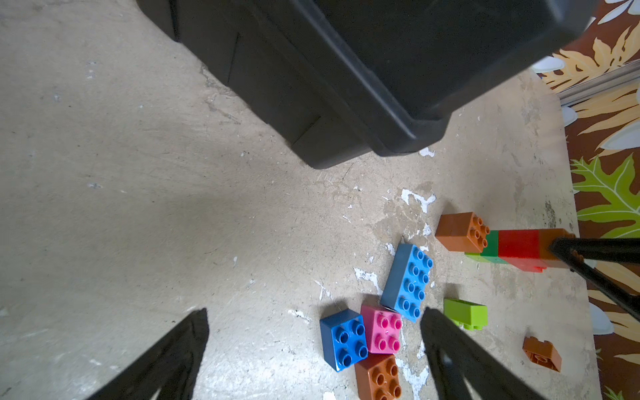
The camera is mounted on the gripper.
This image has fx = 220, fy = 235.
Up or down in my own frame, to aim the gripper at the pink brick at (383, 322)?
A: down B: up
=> A
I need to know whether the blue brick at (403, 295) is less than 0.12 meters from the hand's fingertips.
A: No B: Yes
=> A
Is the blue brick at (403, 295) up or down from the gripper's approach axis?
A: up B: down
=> B
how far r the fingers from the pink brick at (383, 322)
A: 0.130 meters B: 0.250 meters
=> A
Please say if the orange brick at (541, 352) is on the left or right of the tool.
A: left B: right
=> B
